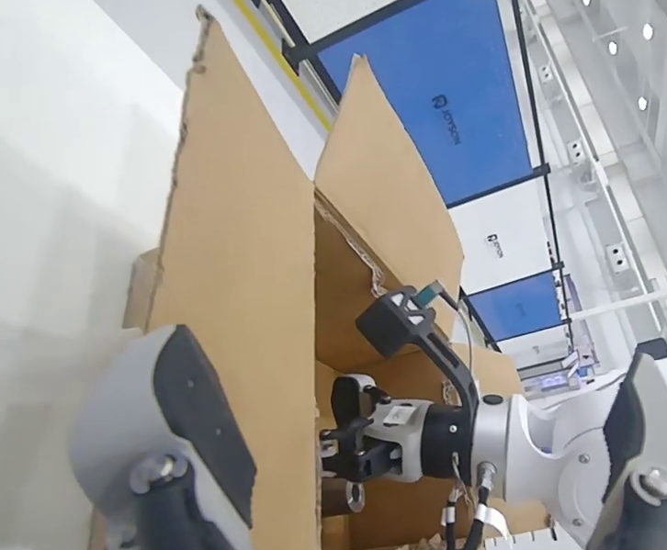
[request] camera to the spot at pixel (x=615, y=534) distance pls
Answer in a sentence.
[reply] The distance from the camera to the spot at pixel (x=615, y=534) is 63mm.
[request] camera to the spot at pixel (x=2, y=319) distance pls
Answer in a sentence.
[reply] The distance from the camera to the spot at pixel (x=2, y=319) is 278mm.
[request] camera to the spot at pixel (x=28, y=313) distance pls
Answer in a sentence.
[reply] The distance from the camera to the spot at pixel (x=28, y=313) is 293mm.
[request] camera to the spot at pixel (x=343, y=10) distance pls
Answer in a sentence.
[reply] The distance from the camera to the spot at pixel (x=343, y=10) is 2264mm.
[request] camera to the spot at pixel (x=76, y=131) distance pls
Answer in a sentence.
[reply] The distance from the camera to the spot at pixel (x=76, y=131) is 372mm.
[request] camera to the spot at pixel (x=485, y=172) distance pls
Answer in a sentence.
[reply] The distance from the camera to the spot at pixel (x=485, y=172) is 3024mm.
